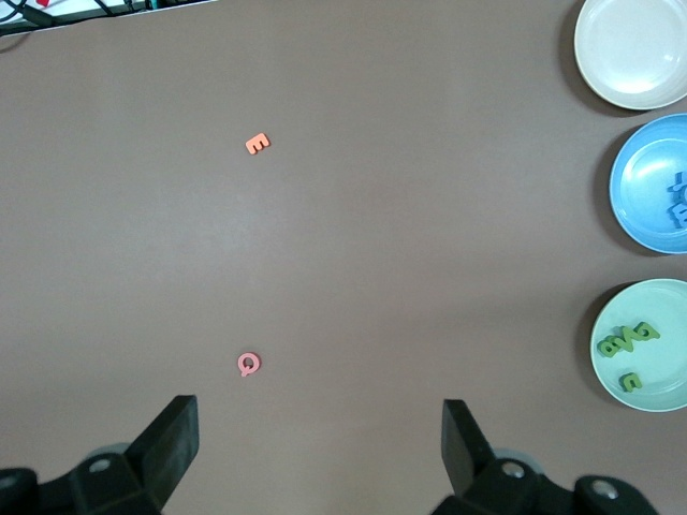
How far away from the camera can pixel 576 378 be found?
0.631m

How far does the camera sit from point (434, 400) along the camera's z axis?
2.100 ft

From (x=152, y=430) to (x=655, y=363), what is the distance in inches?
28.62

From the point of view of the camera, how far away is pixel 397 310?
2.073 ft

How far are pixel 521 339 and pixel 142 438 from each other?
0.609 metres

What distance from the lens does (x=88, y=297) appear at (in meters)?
0.643

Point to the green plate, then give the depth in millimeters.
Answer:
(664,371), 619 millimeters

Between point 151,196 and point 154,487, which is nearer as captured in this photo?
point 154,487

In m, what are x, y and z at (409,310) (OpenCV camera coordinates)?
(0.095, 0.074, 0.631)

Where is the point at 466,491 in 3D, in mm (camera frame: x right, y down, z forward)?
(27, 52, 94)

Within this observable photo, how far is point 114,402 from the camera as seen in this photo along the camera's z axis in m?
0.654

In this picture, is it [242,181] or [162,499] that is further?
[242,181]

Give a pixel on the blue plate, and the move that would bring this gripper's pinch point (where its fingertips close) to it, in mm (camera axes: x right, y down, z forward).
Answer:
(644, 194), offset (447, -161, 440)

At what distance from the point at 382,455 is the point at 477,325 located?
0.823ft

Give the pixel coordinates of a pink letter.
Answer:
(249, 364)

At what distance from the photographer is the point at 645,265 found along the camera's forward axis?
617 millimetres

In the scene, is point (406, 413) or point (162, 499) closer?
point (162, 499)

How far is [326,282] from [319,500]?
0.349 metres

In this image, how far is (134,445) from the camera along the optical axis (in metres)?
0.116

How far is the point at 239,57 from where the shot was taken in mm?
612
